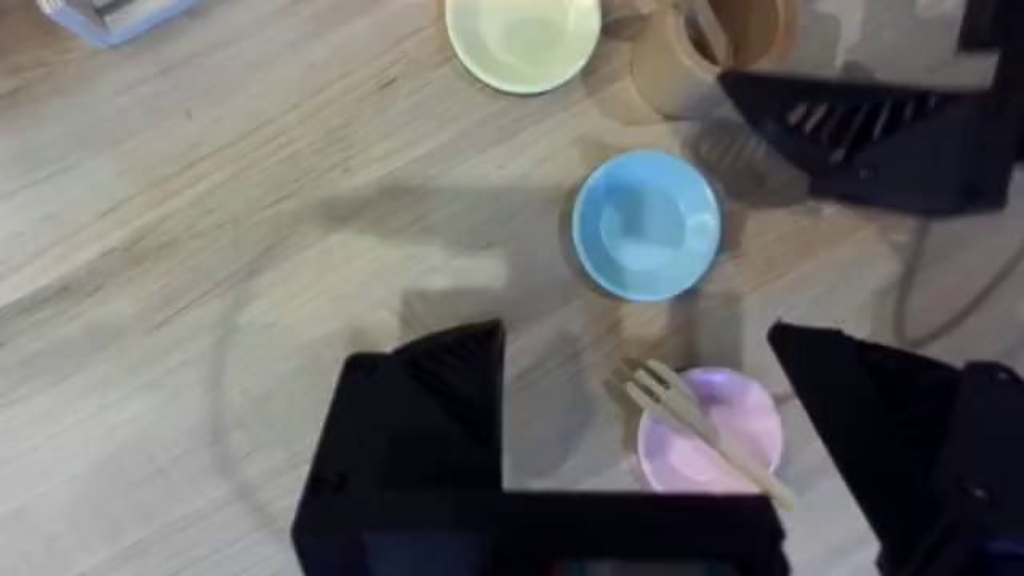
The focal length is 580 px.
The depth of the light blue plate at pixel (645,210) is 31.5 centimetres.
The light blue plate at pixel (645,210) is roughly 8.0 centimetres across.
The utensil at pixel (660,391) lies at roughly 30.5 centimetres from the camera.
